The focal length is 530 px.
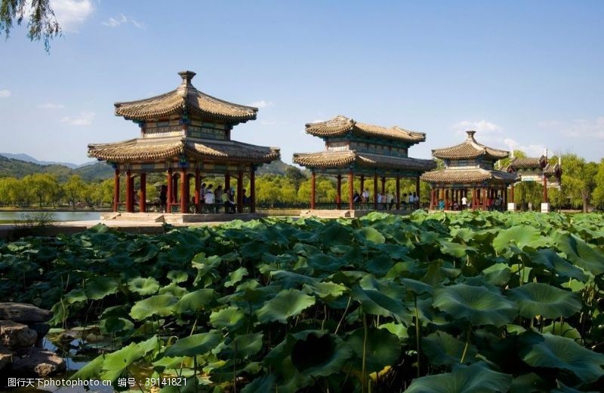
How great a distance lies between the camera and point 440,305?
8.57 ft

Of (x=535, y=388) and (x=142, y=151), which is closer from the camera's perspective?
(x=535, y=388)

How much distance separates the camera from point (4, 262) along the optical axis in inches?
294

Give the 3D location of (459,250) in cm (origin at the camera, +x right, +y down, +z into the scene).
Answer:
(157, 53, 525)

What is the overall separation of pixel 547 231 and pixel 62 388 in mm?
6630

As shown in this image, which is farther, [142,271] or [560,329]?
[142,271]

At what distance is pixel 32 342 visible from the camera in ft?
16.7

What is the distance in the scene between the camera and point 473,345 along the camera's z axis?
2912mm

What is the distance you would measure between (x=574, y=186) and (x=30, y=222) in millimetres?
56269

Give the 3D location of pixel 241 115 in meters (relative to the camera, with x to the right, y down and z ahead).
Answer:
(-2.97, -3.98, 25.78)

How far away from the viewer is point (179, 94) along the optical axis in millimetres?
25844

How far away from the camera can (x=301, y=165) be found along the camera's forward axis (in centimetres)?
3334

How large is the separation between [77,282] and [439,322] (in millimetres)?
5391

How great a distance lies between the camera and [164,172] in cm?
2511

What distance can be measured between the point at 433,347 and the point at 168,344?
2.53 m

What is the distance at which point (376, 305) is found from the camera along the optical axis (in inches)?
109

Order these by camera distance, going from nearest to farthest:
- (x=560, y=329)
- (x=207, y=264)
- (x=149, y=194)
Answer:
1. (x=560, y=329)
2. (x=207, y=264)
3. (x=149, y=194)

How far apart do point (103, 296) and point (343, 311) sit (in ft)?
7.95

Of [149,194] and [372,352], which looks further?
[149,194]

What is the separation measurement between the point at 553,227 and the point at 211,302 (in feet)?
22.2

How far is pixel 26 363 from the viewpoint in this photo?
4.70 meters

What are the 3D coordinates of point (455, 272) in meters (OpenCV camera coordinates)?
(1.17, 0.58, 4.02)

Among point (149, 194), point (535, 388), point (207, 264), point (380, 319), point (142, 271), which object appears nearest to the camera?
point (535, 388)
